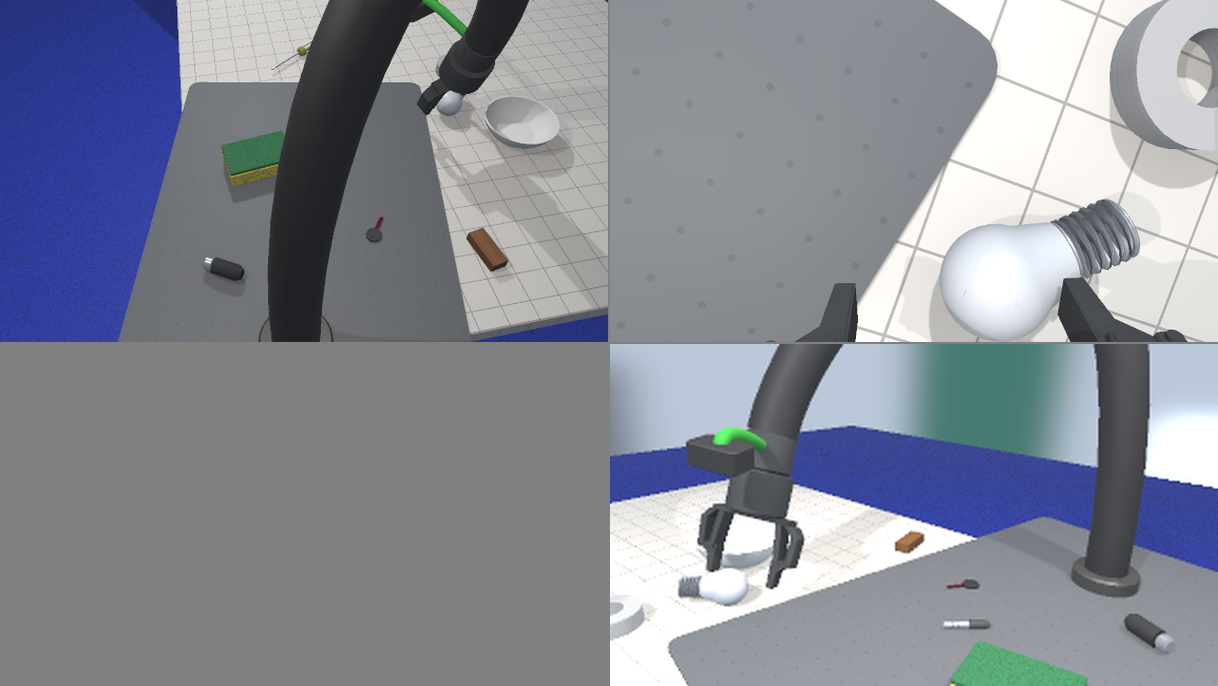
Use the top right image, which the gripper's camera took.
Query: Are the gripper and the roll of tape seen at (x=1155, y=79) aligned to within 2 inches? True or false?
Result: false
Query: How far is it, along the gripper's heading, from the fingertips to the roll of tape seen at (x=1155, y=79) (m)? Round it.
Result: Approx. 0.05 meters.
